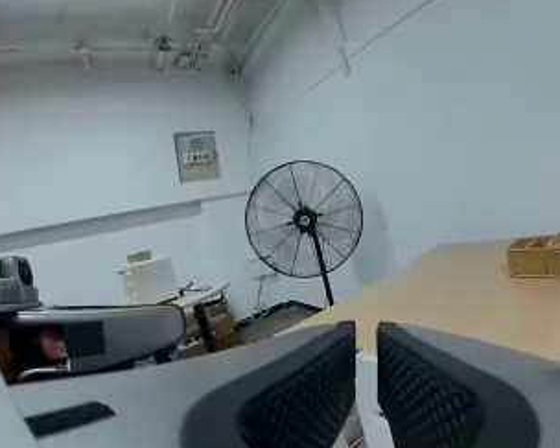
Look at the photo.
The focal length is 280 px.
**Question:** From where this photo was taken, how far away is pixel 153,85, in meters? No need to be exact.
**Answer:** roughly 3.71 m

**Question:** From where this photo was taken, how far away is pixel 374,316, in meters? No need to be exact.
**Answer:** roughly 0.89 m

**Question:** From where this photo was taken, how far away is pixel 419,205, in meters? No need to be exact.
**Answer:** roughly 1.83 m

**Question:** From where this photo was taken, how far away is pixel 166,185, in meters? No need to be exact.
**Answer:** roughly 3.74 m

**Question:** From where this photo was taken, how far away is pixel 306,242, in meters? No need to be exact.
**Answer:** roughly 2.29 m

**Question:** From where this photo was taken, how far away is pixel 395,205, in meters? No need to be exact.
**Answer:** roughly 2.04 m

